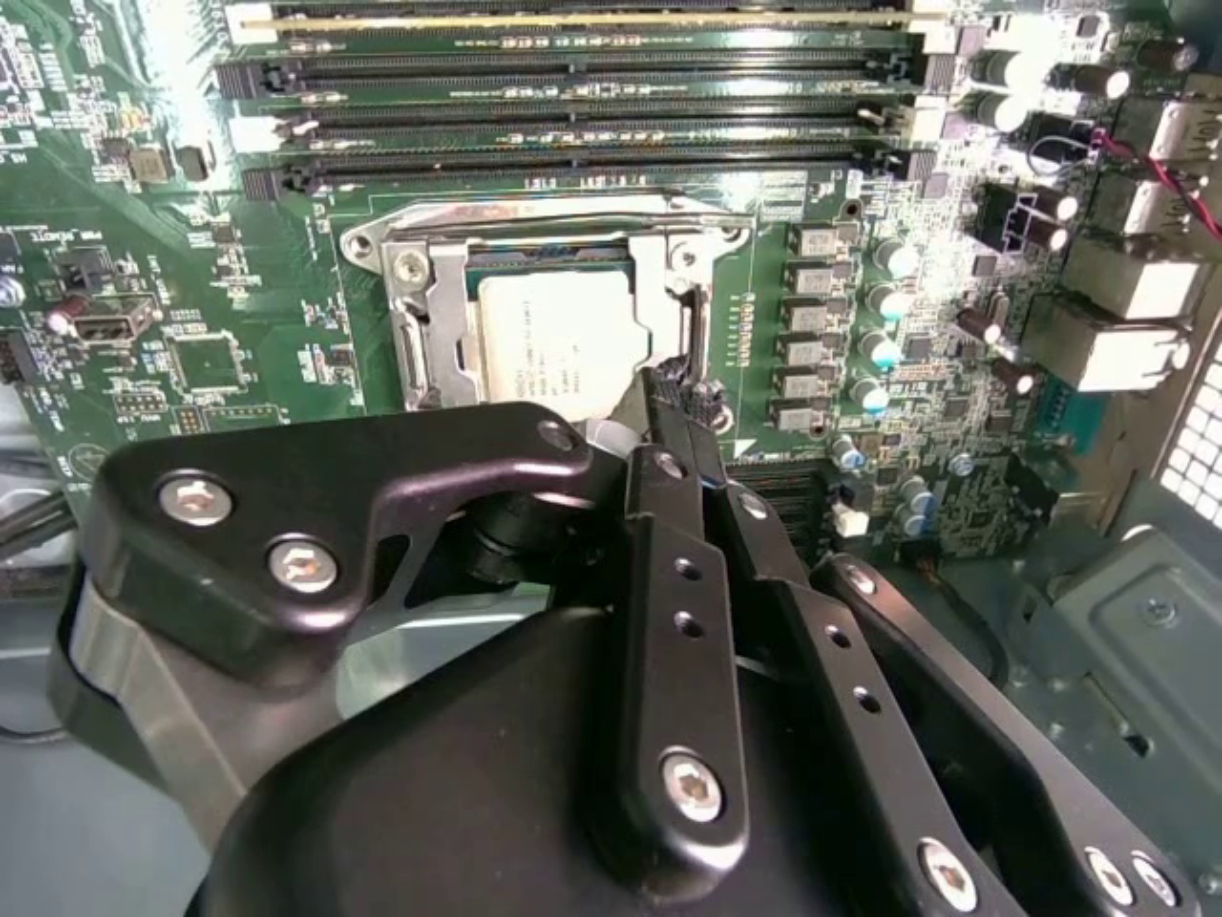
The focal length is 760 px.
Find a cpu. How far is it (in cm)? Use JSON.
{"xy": [548, 331], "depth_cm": 19.6}
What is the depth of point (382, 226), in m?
0.184
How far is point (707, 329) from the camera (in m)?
0.203
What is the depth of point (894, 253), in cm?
19.8
